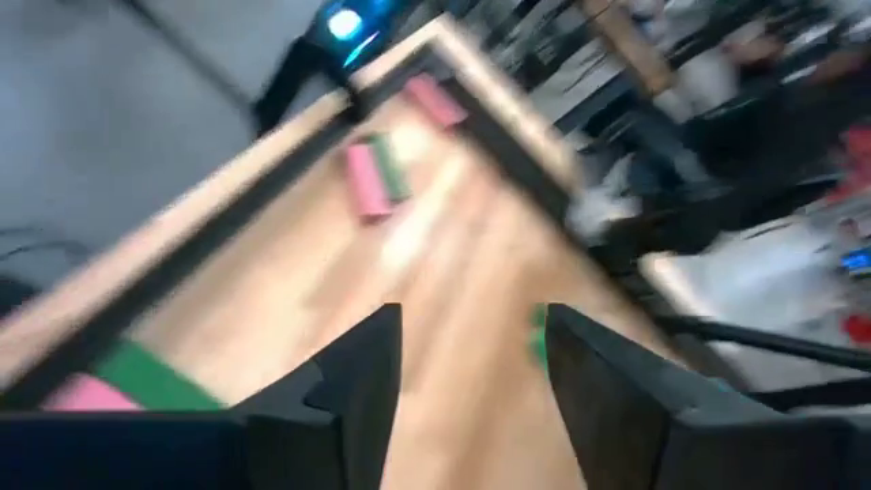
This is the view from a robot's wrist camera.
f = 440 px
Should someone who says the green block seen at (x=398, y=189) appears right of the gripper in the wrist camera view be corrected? yes
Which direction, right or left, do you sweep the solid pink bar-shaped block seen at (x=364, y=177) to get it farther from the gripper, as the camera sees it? left
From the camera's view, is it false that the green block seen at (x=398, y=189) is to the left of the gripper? no
